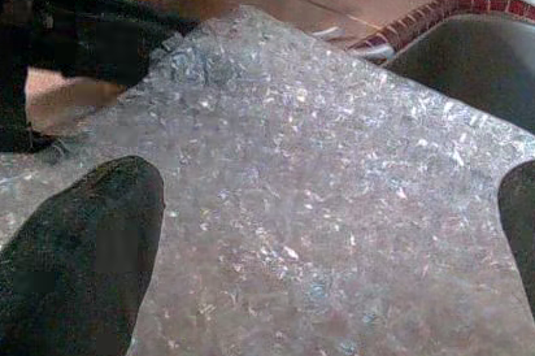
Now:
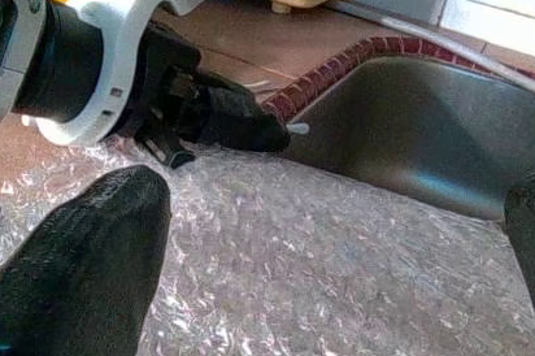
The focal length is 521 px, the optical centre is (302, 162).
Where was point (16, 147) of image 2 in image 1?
hidden
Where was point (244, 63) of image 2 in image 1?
[326, 9]
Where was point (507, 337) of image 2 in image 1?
out of view
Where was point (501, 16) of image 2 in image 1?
out of view
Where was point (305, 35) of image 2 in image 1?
out of view
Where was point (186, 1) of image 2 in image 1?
moved
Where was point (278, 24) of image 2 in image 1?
out of view
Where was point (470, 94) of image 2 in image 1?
out of view
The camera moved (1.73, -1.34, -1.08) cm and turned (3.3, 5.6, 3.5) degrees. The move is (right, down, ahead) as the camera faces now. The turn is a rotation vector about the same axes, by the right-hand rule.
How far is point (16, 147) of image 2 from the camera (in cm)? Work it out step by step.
Match in image 1: hidden, so can't triangulate
Estimated depth: about 24.8 cm
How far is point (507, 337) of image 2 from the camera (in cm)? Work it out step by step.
Match in image 1: out of view, so can't triangulate
Estimated depth: about 16.1 cm
